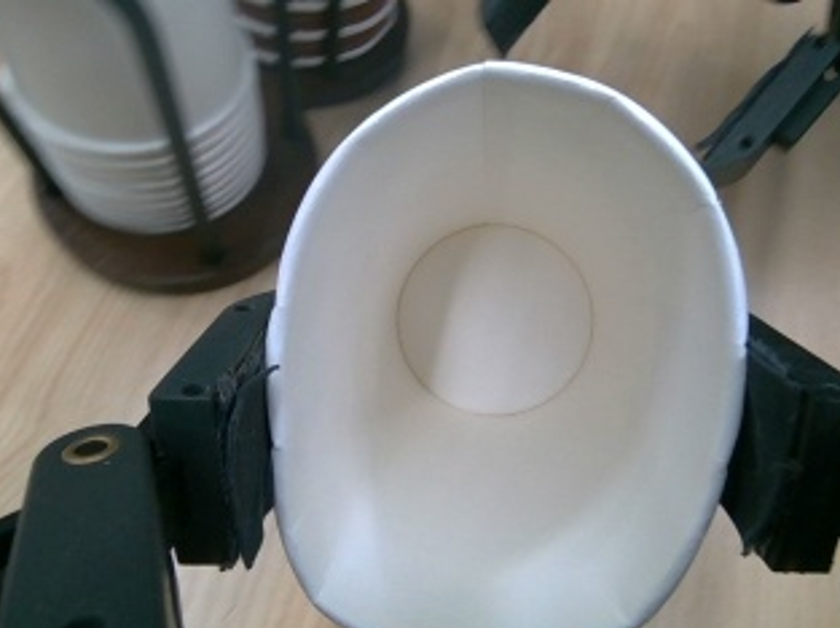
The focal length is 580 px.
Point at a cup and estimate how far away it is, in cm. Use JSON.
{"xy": [508, 323], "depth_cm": 12.6}
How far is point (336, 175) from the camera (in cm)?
8.0
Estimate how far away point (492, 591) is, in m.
0.084
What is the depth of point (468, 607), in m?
0.081
